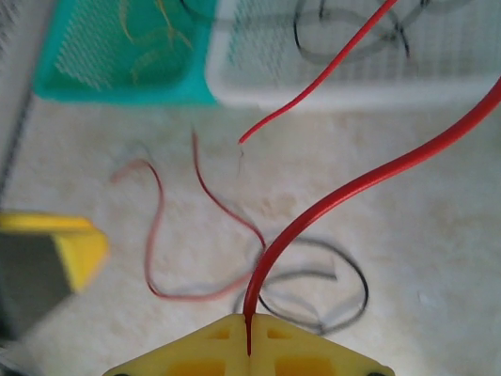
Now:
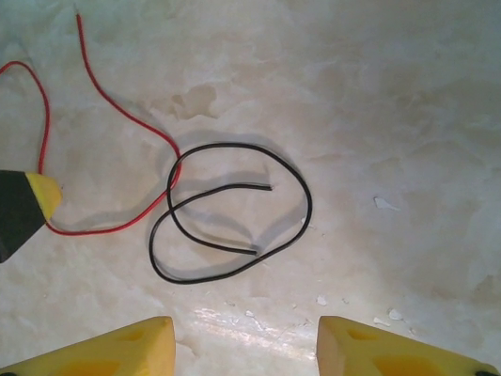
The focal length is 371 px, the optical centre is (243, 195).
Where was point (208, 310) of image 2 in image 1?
hidden
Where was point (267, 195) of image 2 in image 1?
[332, 282]
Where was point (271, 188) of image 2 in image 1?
[336, 277]
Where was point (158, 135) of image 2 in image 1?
[248, 227]
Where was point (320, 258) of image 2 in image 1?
[374, 338]
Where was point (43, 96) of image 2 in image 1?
[160, 188]
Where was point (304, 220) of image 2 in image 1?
[361, 305]
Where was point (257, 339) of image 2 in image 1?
out of view
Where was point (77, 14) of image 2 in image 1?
[193, 133]
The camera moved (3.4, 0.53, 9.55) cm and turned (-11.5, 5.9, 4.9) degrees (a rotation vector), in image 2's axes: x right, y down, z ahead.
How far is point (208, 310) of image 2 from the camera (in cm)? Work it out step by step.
In image 1: hidden, so can't triangulate
Depth: about 28.7 cm
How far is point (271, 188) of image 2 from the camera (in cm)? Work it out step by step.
In image 1: (336, 277)
Lens distortion: small
With the camera's turn undone = (336, 277) rotated by (11.5, -5.9, -4.9) degrees = (298, 194)
Parallax in x = 298 - 271 = 27 px
Pixels from centre = 298 - 243 = 55 px
Depth = (focal length * move right - pixels from centre * move ahead) / parallax = (371 * 3.4 - 55 * 9.55) / 27 = (1261.4 - 525.25) / 27 = 736.15 / 27 = 27.3 cm
